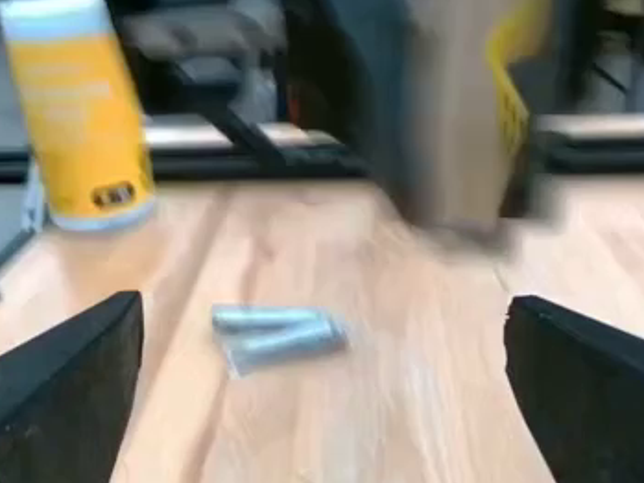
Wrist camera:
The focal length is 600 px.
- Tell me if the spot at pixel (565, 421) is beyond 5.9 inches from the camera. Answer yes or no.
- No
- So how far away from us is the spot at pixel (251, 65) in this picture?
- About 7.1 inches from the camera.
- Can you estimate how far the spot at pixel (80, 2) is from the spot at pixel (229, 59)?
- Best guess: 14.8 inches.
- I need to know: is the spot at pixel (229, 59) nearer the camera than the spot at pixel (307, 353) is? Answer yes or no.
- Yes
